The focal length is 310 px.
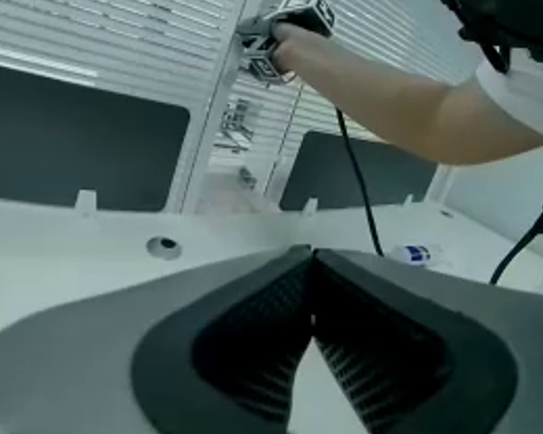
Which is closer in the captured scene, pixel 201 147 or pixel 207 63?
pixel 207 63

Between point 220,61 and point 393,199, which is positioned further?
point 393,199

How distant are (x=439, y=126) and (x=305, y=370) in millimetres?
401

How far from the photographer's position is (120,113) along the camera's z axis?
0.53m

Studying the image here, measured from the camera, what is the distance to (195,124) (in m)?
0.64

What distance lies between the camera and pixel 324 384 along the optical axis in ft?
1.59

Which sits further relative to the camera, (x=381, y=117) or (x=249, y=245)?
(x=249, y=245)

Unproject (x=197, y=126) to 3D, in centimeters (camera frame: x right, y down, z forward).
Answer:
(-15.9, -18.2, 64.1)

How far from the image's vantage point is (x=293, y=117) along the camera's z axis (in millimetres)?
741

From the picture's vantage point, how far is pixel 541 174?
3.531 ft

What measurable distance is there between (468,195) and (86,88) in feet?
5.04

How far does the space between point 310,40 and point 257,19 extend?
13.8cm

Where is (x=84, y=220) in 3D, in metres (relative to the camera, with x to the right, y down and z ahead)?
(-0.353, 0.024, 0.588)

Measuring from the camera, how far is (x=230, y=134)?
69.7 cm

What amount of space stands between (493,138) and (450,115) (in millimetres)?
55

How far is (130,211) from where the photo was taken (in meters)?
0.66

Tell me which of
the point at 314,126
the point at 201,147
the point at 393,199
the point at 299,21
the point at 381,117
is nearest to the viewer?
the point at 381,117

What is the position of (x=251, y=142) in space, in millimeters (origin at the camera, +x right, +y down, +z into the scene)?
(-49, -171, 735)

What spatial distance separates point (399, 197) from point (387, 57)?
56.7cm

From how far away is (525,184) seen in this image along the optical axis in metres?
1.14

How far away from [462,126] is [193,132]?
0.52 m

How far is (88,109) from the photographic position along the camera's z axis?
0.50 meters

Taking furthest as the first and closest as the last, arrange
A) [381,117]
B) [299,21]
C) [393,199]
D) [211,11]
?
[393,199] → [211,11] → [299,21] → [381,117]
